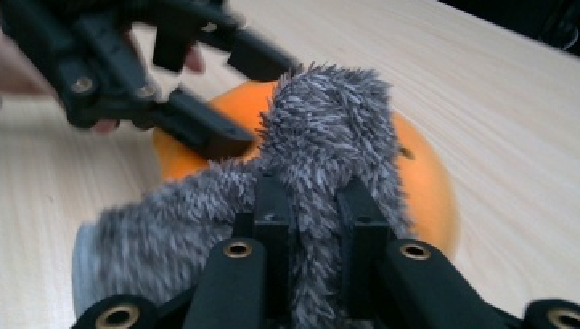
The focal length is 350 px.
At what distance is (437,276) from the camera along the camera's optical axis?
6.2 cm

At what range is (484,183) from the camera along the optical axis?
0.858ft

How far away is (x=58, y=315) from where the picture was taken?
163 mm

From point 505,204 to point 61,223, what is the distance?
0.289 meters

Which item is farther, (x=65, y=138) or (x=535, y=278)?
(x=65, y=138)

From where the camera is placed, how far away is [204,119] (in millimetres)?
124

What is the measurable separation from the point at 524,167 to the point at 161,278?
290mm

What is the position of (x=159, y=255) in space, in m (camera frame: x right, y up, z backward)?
(-0.032, -0.023, -0.085)

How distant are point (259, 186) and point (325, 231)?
0.77 inches

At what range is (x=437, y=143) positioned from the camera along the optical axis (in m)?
0.292

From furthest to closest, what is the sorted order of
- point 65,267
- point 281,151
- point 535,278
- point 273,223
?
point 535,278 > point 65,267 > point 281,151 > point 273,223

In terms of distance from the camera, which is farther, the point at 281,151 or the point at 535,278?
the point at 535,278

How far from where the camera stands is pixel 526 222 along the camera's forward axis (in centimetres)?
23.7

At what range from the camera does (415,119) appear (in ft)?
1.032

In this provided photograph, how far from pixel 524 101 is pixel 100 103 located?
14.80 inches

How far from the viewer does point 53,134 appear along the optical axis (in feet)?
0.847

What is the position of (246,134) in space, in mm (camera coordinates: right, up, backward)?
(-16, 11, -130)

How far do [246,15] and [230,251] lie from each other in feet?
1.462

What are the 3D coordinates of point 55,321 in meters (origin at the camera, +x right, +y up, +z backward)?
(-0.114, -0.076, -0.161)

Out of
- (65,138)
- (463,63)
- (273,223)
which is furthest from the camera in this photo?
(463,63)

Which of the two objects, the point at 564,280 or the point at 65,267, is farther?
the point at 564,280

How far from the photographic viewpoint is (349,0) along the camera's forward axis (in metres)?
0.528

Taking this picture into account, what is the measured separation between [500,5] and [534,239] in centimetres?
150.6
